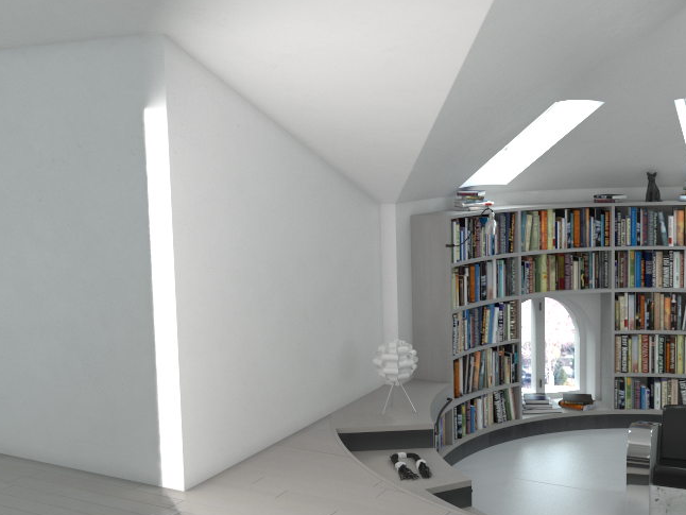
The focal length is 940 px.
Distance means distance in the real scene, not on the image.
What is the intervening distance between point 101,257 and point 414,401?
2.80 metres

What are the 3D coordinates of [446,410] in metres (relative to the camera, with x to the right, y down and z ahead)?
(0.83, 1.23, 7.64)

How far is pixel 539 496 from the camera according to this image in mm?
7109

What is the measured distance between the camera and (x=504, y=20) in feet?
15.1

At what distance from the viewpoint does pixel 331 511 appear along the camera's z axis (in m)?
5.12

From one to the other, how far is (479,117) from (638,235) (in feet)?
9.64

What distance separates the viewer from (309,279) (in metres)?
6.60

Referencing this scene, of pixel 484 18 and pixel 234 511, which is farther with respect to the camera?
pixel 234 511

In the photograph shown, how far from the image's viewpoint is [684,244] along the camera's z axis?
8.44 meters

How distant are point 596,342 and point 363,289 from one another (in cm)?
279

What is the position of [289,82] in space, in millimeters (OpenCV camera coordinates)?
(-315, -1028, 5494)

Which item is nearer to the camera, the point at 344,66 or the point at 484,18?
the point at 484,18

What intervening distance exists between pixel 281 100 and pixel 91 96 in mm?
1144

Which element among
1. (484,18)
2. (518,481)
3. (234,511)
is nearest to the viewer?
(484,18)

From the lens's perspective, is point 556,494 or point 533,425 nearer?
point 556,494

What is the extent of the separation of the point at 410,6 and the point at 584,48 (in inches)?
80.3

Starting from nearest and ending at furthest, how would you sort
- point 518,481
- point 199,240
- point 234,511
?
point 234,511
point 199,240
point 518,481

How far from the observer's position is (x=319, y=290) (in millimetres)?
6721

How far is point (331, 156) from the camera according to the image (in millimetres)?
6629

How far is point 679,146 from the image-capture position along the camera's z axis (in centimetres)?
806

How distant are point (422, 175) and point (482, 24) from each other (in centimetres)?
257

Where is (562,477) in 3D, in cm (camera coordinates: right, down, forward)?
(172, 172, 749)

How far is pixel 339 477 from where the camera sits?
5631 mm
